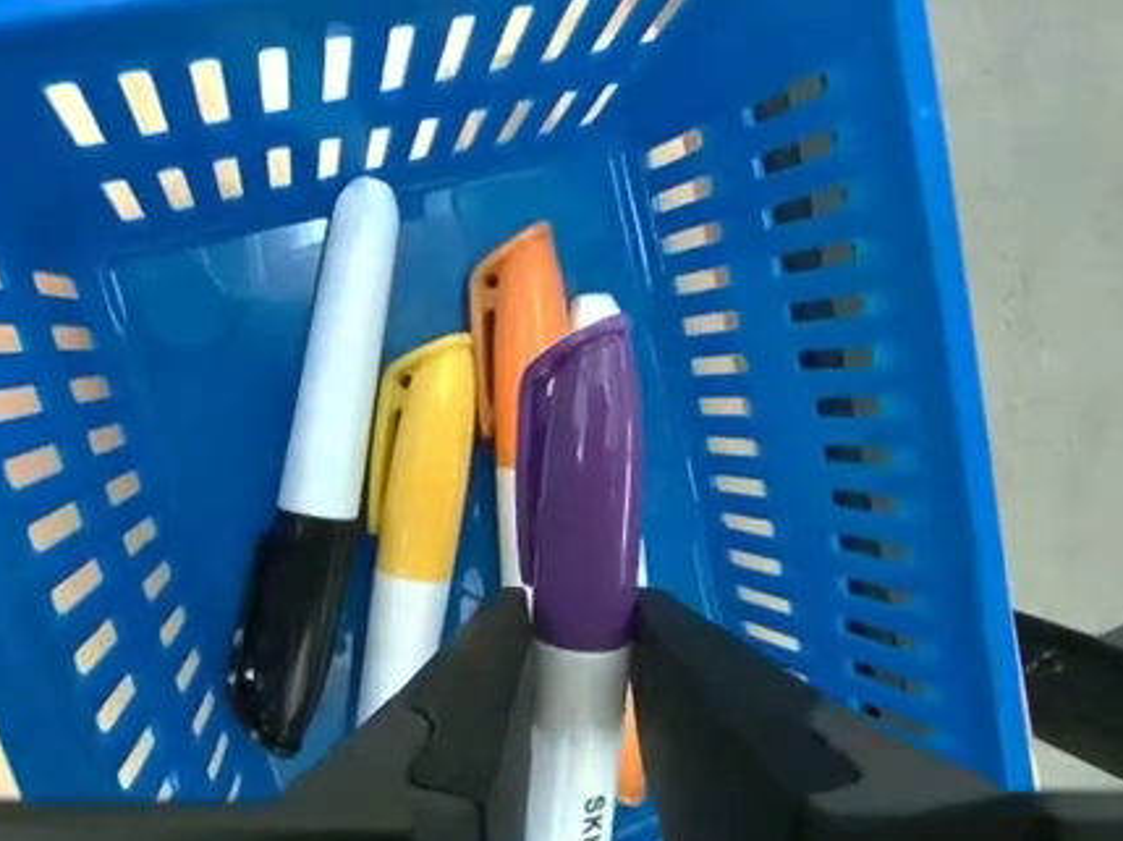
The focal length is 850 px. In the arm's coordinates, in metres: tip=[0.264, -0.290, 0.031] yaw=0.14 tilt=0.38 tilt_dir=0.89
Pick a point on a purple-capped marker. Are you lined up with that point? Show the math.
Purple-capped marker: pixel (571, 493)
Spot straight below the gripper: (578, 614)
Error right in the image ≈ -0.005 m
Error up in the image ≈ 0.017 m
Image right, in the arm's axes = (cos(yaw), sin(yaw)) = (cos(0.14), sin(0.14)) = (0.990, 0.140)
Image up, in the arm's axes = (-sin(yaw), cos(yaw)) = (-0.140, 0.990)
Move = error right * image right + error up * image up = -0.005 * (0.990, 0.140) + 0.017 * (-0.140, 0.990) = (-0.007, 0.016) m
Target = tip + move = (0.264, -0.290) + (-0.007, 0.016) = (0.257, -0.274) m
Distance to move = sqrt((-0.007)^2 + 0.016^2) = 0.017 m
Lined up (within 0.02 m)? 0.017 < 0.02, so yes
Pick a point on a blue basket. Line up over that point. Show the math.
Blue basket: pixel (849, 336)
Spot straight below the gripper: (578, 614)
Error right in the image ≈ 0.039 m
Error up in the image ≈ 0.036 m
Image right, in the arm's axes = (cos(yaw), sin(yaw)) = (cos(0.14), sin(0.14)) = (0.990, 0.140)
Image up, in the arm's axes = (-sin(yaw), cos(yaw)) = (-0.140, 0.990)
Move = error right * image right + error up * image up = 0.039 * (0.990, 0.140) + 0.036 * (-0.140, 0.990) = (0.034, 0.041) m
Target = tip + move = (0.264, -0.290) + (0.034, 0.041) = (0.298, -0.249) m
Distance to move = sqrt(0.034^2 + 0.041^2) = 0.053 m
Lined up before moving (within 0.02 m)? 0.053 >= 0.02, so no
